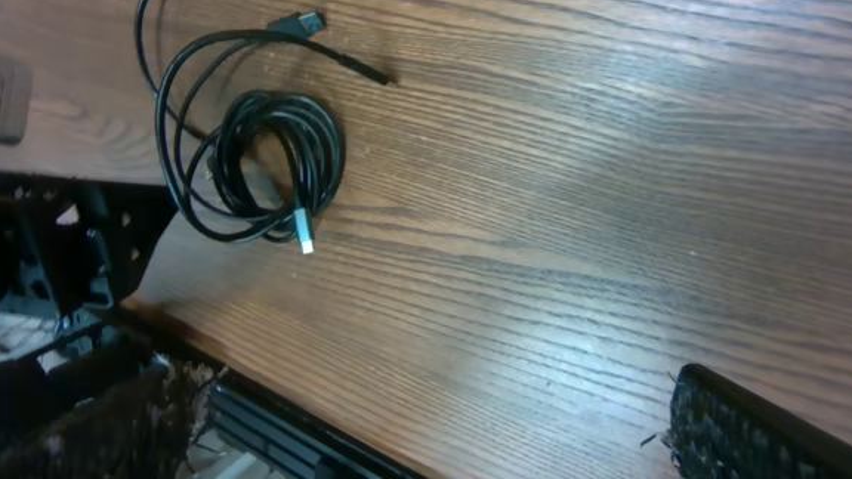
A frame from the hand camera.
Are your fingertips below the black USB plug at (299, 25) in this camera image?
Yes.
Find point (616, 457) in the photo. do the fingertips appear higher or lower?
Higher.
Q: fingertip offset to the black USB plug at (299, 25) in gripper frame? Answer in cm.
9.2 centimetres left, 5.2 centimetres up, 25.5 centimetres forward.
